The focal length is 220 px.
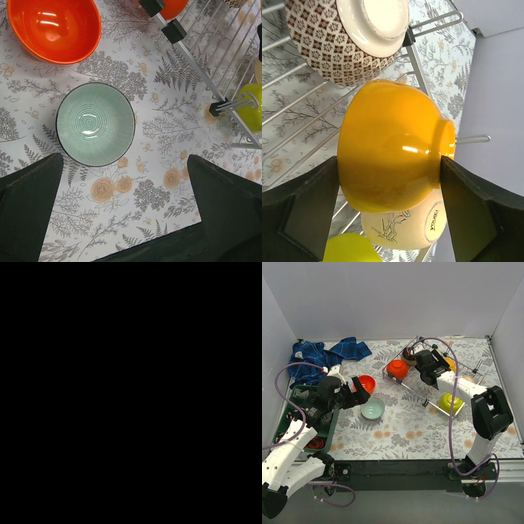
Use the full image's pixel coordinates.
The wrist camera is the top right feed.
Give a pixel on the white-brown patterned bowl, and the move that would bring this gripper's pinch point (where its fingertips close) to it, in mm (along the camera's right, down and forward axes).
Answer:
(354, 38), offset (-28, -93, 17)

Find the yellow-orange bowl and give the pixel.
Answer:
(389, 144)

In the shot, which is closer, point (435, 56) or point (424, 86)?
point (424, 86)

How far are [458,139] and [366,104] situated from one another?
0.796 feet

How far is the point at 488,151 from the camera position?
1.532 feet

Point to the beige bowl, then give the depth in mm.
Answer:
(419, 229), 227 mm

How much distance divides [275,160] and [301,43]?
120 millimetres

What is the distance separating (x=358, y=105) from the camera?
0.474 ft

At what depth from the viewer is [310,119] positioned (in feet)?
0.792

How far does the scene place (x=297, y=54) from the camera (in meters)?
0.225

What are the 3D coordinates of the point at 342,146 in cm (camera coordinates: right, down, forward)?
(-3.2, 1.0, 13.6)

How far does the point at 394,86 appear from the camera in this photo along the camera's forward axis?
159 millimetres

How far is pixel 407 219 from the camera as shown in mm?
226

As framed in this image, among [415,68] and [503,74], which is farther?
[503,74]

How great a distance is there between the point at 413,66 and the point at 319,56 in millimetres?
127

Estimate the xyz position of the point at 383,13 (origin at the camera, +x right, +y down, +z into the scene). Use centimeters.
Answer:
(-0.7, -9.2, 16.9)

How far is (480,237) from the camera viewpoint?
81mm

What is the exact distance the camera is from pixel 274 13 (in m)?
0.207

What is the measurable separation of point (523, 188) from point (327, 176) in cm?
41.8

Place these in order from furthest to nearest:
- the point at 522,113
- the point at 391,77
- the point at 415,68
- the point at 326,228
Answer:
the point at 522,113 > the point at 391,77 > the point at 415,68 > the point at 326,228
